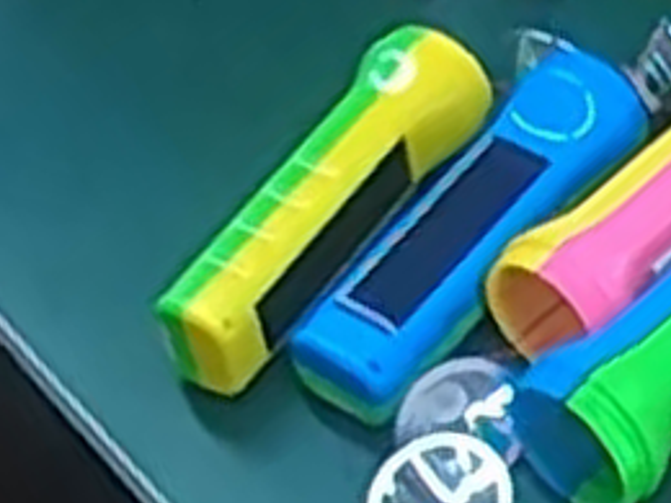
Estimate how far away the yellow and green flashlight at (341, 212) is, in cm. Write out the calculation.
Opposite edges: (463, 46), (176, 366)
Actual size ≈ 15.7 cm
Size in the image = √((463 - 176)² + (366 - 46)²) = 430 px
Focal length ≈ 1730 px
Depth = focal length · actual size / size in the image = 1730 · 15.7 / 430 = 63.2 cm
